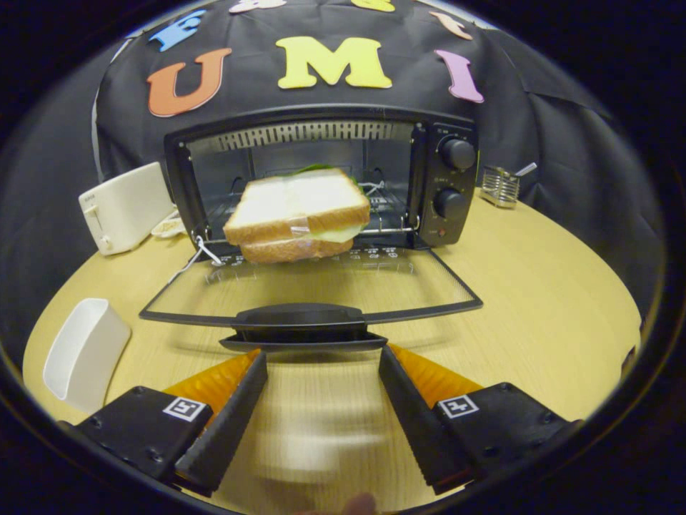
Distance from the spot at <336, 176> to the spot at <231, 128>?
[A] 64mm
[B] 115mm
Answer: [B] 115mm
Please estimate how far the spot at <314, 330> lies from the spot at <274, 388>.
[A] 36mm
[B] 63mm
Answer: [B] 63mm
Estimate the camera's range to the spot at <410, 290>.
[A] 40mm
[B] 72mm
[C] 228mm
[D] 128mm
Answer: [C] 228mm
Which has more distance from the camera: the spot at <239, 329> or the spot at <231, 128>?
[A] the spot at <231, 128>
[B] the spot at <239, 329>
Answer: [A] the spot at <231, 128>
